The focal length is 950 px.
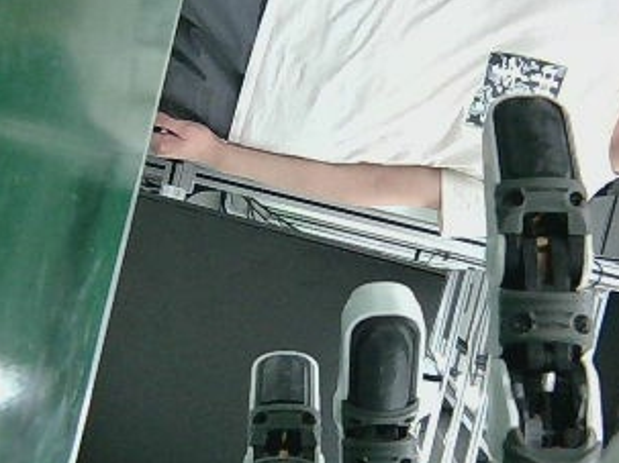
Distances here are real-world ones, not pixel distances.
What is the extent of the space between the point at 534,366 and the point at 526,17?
4.357 ft

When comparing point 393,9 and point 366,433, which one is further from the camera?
point 393,9

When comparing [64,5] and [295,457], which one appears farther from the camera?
[295,457]

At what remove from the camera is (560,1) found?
1428mm

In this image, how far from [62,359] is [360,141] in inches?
50.86

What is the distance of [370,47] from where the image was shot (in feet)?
4.74

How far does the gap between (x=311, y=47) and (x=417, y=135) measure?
20.9 centimetres

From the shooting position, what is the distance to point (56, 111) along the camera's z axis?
16.7 centimetres

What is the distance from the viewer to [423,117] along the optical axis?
57.44 inches

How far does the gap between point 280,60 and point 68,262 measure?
1.29 meters

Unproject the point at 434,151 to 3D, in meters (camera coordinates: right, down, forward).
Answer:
(0.193, -0.123, 1.479)

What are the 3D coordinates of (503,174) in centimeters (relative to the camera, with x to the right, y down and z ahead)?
(3.6, -1.1, 17.9)

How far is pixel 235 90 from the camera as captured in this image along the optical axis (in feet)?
4.92

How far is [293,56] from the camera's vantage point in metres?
1.46

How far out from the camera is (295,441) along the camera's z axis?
231 mm

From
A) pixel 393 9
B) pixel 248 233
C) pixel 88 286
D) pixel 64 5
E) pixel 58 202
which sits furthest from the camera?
pixel 393 9

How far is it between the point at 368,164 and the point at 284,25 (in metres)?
0.25

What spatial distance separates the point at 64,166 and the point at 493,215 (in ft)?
0.27

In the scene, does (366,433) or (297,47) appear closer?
(366,433)

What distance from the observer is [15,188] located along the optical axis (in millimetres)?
155

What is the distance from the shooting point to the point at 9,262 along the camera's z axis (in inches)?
6.29

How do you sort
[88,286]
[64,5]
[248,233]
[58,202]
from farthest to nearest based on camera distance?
[248,233] → [88,286] → [58,202] → [64,5]

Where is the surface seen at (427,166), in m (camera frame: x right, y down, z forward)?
(0.188, -0.103, 1.513)
